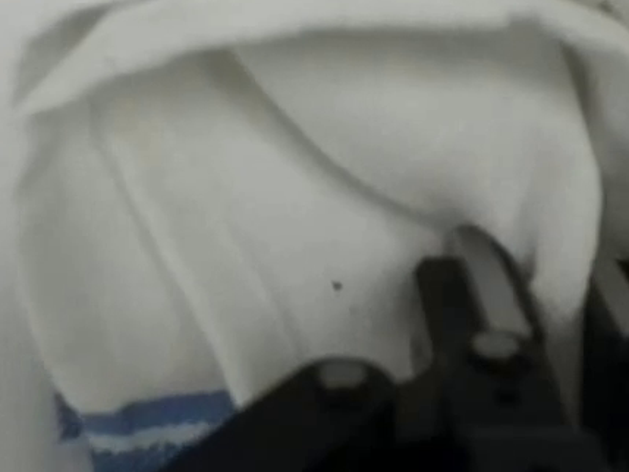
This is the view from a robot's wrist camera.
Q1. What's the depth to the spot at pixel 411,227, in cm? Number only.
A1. 17.6

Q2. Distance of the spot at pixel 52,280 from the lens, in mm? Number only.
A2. 180

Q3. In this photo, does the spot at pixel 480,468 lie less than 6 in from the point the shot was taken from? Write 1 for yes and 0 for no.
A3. 1

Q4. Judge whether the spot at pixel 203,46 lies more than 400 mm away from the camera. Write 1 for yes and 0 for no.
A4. 0

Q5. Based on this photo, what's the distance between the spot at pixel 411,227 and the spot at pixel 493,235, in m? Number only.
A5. 0.015

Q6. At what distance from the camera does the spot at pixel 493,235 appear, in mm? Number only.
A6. 167

